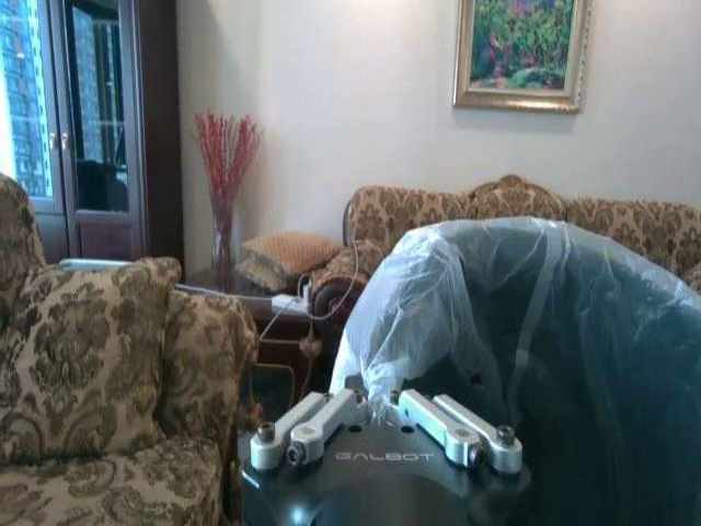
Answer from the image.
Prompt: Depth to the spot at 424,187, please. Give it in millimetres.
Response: I'd estimate 2325 mm.

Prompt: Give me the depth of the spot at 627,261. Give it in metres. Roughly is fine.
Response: Estimated at 0.25 m.

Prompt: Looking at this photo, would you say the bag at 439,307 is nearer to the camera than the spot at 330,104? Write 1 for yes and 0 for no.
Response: 1

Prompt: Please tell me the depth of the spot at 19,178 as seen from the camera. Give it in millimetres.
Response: Approximately 2007 mm.

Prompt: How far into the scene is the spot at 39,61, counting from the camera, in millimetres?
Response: Maybe 1940 mm.

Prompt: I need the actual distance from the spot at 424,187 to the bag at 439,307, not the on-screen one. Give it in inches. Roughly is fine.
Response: Roughly 85 in in a straight line.

